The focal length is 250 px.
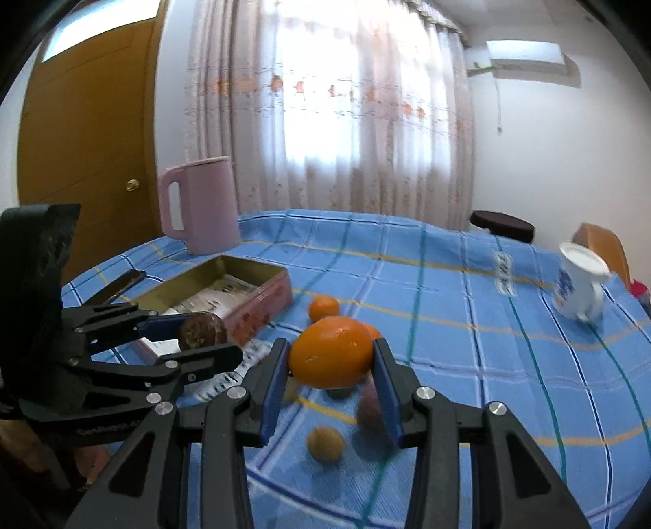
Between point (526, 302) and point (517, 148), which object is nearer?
point (526, 302)

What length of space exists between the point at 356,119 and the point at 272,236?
1.173 meters

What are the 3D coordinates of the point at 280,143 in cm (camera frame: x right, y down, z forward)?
(-23.0, -66.4, 107.2)

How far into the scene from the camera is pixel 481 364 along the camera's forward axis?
0.682 ft

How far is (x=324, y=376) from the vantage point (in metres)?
0.104

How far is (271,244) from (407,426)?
1.680ft

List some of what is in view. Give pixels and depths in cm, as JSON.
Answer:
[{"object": "tin", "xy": [264, 300], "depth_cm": 27.9}, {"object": "mangosteen", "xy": [202, 332], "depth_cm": 14.5}, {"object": "table", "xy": [488, 324], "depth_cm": 26.4}]

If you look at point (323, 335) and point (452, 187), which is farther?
point (452, 187)

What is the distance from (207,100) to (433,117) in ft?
5.574

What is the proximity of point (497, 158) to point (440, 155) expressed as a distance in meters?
0.704

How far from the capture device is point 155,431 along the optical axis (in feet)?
0.166

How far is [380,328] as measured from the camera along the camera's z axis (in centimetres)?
27.7

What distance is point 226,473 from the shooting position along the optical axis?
4.3 cm

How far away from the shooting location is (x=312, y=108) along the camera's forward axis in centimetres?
112.9

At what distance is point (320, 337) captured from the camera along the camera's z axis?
0.356 ft

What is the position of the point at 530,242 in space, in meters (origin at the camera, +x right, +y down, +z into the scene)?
(1.621, -0.299, 1.503)

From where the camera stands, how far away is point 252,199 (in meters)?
1.129

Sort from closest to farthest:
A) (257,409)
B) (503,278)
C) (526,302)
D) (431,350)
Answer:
1. (257,409)
2. (431,350)
3. (526,302)
4. (503,278)
